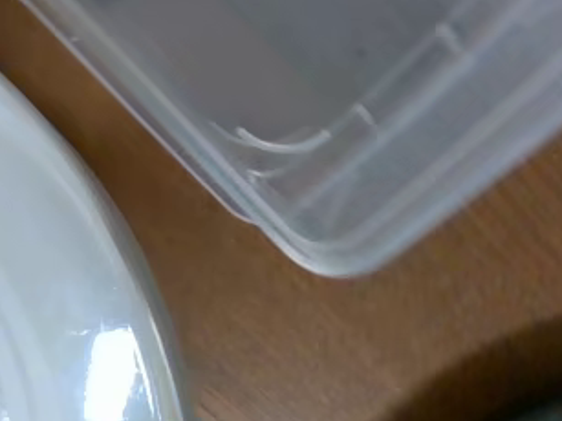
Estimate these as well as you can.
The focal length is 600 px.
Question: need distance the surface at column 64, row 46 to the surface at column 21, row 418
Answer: 175 mm

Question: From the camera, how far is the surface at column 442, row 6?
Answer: 266 mm

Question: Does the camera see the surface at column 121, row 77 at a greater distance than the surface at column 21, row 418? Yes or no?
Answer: yes

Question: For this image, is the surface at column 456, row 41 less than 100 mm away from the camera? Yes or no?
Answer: no

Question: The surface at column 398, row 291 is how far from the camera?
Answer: 281 mm

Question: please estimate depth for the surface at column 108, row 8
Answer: 243 mm

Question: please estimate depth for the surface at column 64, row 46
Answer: 246 mm

